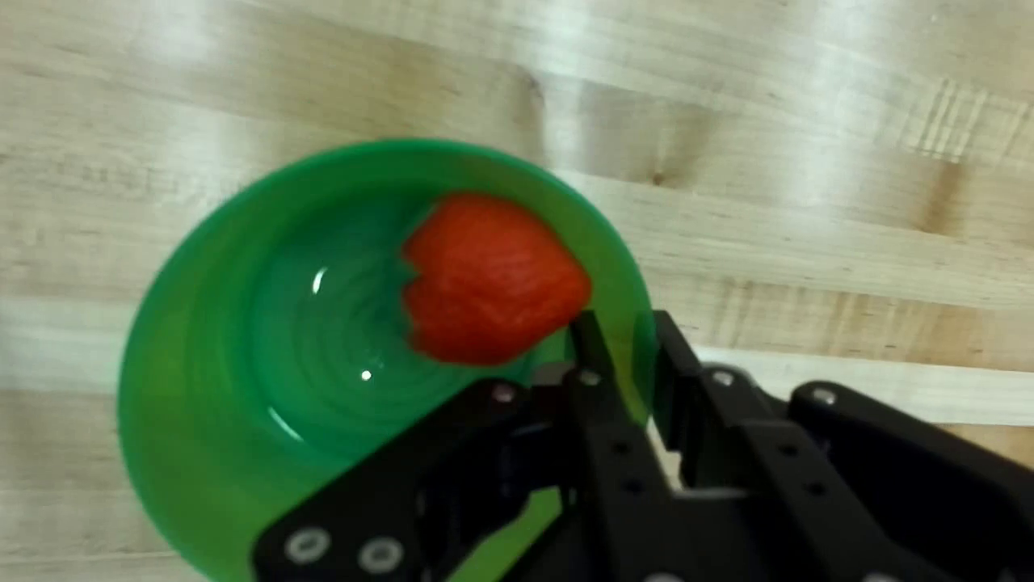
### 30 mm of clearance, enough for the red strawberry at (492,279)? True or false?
false

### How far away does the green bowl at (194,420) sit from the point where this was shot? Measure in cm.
about 15 cm

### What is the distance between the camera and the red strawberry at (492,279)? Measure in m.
about 0.14 m

